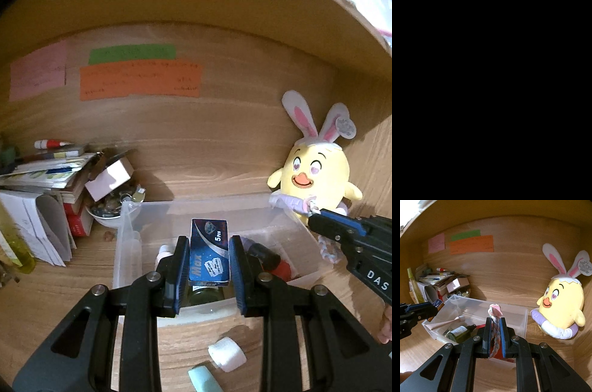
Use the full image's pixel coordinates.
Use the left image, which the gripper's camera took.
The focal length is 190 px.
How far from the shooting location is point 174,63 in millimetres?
244

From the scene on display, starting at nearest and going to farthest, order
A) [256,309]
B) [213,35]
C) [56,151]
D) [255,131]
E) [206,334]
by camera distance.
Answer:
[256,309] < [206,334] < [213,35] < [56,151] < [255,131]

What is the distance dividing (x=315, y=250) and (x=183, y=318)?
0.19 metres

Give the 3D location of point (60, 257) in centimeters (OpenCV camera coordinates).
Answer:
(-20.4, 9.0, 20.9)

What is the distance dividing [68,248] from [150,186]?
19.9 cm

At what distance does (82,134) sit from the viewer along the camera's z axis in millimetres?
274

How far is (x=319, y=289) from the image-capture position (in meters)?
0.06

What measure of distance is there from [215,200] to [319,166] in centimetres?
19.9

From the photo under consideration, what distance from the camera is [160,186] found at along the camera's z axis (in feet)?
1.22

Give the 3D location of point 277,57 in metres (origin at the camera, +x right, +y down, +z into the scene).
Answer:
(0.150, -0.265, 0.253)

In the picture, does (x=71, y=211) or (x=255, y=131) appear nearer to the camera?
(x=71, y=211)

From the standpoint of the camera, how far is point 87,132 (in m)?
0.28

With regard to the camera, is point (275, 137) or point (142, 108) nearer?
point (142, 108)

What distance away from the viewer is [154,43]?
8.46 inches

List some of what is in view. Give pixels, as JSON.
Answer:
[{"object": "cord", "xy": [328, 250]}, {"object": "clear plastic bin", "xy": [148, 211]}]

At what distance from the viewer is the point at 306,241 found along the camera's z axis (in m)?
0.23

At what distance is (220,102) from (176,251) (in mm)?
284

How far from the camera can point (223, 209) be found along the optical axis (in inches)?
11.41
